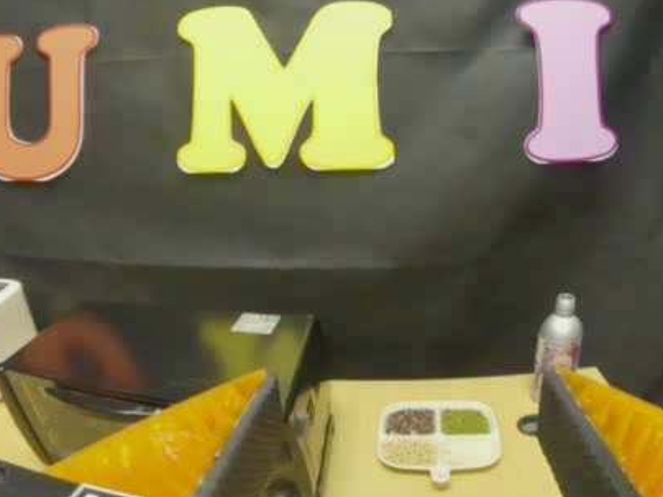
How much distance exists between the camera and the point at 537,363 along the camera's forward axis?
71.7 centimetres

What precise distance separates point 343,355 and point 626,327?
525 mm

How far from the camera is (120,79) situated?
77.5 cm

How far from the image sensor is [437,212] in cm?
83.2

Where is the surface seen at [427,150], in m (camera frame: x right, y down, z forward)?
(0.151, -0.176, 0.806)

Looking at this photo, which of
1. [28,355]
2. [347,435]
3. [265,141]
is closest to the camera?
[28,355]

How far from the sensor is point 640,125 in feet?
2.48

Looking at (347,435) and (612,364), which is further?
(612,364)

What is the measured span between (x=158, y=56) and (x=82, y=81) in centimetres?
14.2

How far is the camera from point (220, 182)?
2.789 ft

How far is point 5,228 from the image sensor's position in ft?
2.86

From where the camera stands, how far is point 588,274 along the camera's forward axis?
838mm

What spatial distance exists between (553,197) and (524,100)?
189 millimetres

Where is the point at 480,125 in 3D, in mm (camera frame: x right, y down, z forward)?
(234, -219, 786)

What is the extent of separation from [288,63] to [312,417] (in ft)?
1.96

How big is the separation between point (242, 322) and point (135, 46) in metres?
0.53

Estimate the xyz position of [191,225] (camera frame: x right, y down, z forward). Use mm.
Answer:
(-237, -39, 862)

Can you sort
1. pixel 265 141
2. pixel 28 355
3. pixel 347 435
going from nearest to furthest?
pixel 28 355 → pixel 347 435 → pixel 265 141

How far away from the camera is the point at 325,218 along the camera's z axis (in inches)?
33.63

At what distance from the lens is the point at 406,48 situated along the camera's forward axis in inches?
30.19

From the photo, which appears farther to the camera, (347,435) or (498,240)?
(498,240)

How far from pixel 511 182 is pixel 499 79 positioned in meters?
0.19
